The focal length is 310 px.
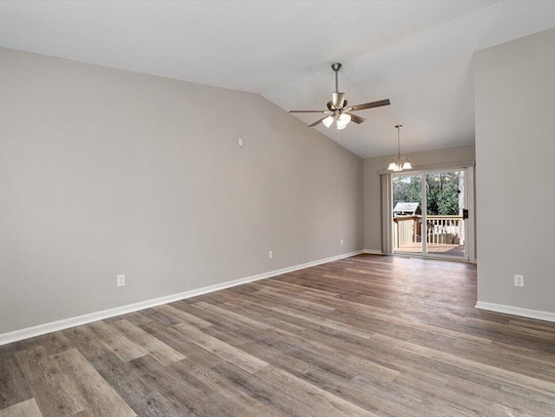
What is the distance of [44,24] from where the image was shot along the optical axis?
8.48 ft

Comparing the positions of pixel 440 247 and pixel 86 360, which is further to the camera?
pixel 440 247

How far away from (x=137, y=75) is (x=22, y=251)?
2252mm

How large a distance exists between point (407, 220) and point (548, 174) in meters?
4.58

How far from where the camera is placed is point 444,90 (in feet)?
14.2

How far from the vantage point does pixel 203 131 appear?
14.0 ft

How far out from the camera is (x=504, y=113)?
3.32m

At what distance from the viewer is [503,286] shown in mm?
3344

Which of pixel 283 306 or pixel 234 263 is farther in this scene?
pixel 234 263

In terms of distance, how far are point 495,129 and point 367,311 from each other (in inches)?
96.0

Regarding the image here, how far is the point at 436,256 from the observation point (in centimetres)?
683

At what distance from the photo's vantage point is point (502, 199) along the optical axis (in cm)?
335

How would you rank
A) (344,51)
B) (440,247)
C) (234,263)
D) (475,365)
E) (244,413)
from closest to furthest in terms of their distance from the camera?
(244,413)
(475,365)
(344,51)
(234,263)
(440,247)

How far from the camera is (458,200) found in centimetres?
662

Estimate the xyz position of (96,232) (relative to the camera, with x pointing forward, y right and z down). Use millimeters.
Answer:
(3304, -1972, 265)

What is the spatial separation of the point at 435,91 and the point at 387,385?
3.99 meters

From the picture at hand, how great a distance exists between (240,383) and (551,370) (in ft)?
7.11

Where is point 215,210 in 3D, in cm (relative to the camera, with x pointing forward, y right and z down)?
(438, -90, 3)

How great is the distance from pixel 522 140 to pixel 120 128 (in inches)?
172

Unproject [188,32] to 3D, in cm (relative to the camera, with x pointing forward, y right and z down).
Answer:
(293, -85, -169)

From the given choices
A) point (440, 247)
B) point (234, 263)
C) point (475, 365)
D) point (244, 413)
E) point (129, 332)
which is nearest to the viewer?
point (244, 413)

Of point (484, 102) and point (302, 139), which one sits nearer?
point (484, 102)

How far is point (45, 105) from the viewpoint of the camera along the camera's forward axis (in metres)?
3.00
